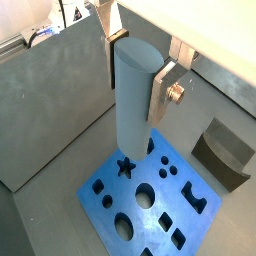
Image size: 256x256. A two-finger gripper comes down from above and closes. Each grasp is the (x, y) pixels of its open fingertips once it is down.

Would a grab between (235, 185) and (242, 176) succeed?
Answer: No

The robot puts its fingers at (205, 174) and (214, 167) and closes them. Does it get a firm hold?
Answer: No

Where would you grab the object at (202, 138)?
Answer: [[216, 163], [223, 155]]

